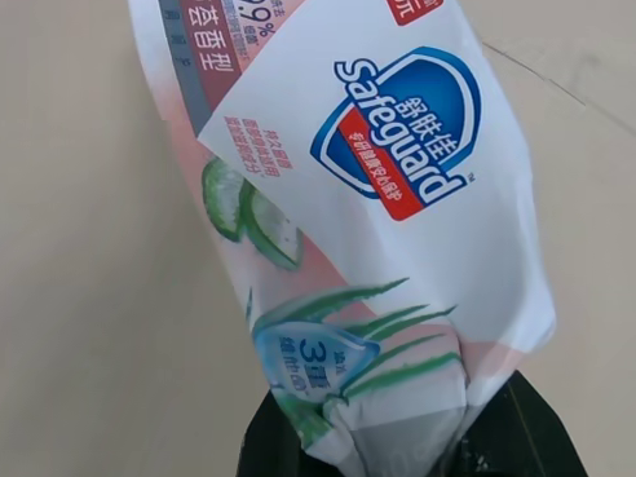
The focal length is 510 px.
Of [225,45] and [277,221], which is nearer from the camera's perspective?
[277,221]

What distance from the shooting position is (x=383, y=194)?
8.1cm

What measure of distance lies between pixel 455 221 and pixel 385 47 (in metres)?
0.040

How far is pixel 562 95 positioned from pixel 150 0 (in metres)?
0.159

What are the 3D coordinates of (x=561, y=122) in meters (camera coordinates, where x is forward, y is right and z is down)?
(0.192, 0.093, -0.044)

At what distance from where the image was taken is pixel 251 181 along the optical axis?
0.086 meters

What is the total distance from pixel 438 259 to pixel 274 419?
0.032 metres

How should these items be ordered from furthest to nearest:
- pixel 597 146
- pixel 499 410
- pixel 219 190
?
pixel 597 146 > pixel 219 190 > pixel 499 410

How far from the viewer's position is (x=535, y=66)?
7.89 inches

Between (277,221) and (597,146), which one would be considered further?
(597,146)

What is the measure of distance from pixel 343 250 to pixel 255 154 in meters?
0.026

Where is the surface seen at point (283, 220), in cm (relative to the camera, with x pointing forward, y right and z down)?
(8.1, -0.5, -0.3)

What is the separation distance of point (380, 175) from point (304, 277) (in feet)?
0.074

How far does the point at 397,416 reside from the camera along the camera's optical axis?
6.0 centimetres

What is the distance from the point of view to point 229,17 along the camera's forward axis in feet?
0.345

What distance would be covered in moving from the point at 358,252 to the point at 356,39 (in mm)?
47

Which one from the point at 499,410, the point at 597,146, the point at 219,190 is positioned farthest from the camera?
the point at 597,146

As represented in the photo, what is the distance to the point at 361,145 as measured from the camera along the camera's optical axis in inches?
3.43

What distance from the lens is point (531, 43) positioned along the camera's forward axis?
0.671 feet

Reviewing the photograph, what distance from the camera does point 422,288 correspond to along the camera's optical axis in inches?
2.74

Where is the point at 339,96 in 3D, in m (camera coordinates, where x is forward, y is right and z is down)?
(0.093, 0.004, -0.026)

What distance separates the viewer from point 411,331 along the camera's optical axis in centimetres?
6.5

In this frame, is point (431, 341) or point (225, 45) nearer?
point (431, 341)
